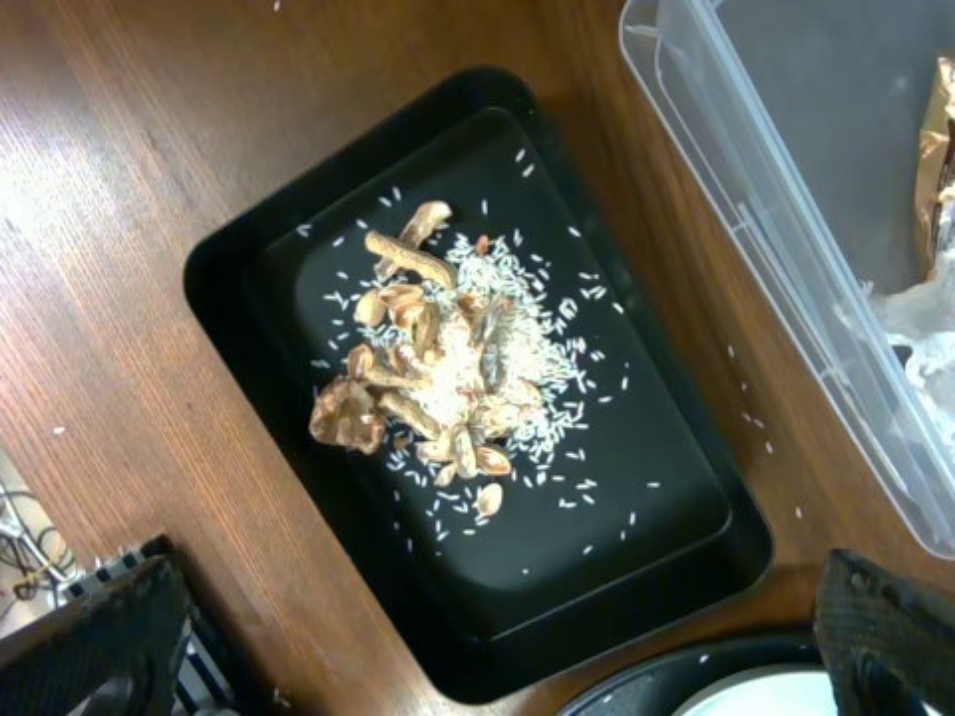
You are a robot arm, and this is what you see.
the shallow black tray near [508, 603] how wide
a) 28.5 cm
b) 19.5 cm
b
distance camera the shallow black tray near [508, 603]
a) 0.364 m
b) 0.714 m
a
